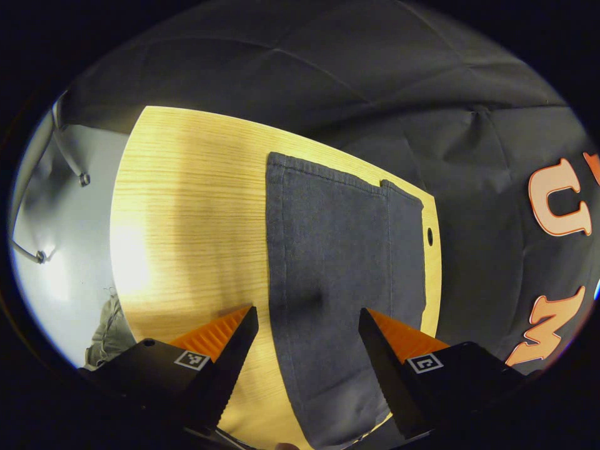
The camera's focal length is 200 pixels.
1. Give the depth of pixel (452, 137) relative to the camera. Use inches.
22.3 inches.
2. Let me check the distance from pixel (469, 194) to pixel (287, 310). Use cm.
Roughly 82.9 centimeters.
